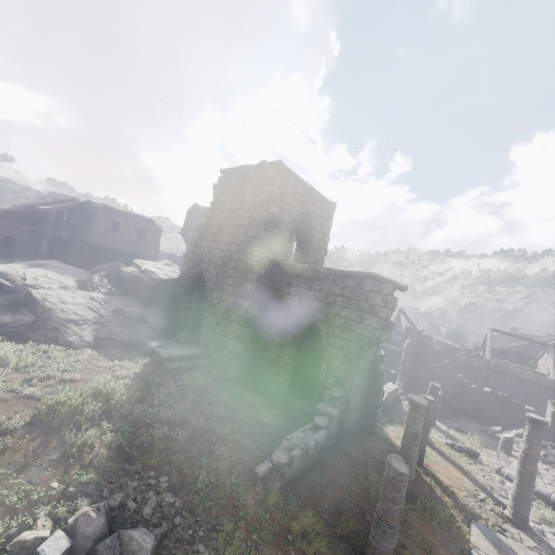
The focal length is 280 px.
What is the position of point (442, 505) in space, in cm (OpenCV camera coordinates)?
(533, 735, 896)

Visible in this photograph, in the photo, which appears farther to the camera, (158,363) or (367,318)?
(158,363)

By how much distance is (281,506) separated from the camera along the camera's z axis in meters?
6.98

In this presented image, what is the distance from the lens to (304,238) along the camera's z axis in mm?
16031

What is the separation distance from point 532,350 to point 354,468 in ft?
167

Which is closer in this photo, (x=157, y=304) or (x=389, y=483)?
(x=389, y=483)

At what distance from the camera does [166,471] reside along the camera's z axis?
22.3ft

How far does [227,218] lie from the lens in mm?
14586

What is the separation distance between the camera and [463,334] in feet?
163

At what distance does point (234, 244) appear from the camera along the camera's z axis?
45.9 feet

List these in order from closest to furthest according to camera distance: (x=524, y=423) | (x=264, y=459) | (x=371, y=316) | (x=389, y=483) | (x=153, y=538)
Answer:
(x=153, y=538) → (x=389, y=483) → (x=264, y=459) → (x=371, y=316) → (x=524, y=423)

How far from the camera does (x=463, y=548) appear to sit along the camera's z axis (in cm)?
827

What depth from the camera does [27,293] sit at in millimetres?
12336

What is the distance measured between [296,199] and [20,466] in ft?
43.4

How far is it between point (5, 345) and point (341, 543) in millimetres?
11907

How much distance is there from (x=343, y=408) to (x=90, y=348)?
429 inches

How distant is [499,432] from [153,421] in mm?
21718

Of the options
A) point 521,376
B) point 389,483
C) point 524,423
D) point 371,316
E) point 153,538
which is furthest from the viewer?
point 521,376

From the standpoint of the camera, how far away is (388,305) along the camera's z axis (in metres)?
10.1

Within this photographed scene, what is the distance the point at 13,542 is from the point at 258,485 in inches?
190

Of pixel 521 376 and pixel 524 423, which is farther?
pixel 521 376

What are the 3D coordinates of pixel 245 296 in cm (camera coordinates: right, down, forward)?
(-147, 87, 1292)

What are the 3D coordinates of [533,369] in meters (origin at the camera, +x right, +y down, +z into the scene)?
(25.24, 9.10, 27.33)
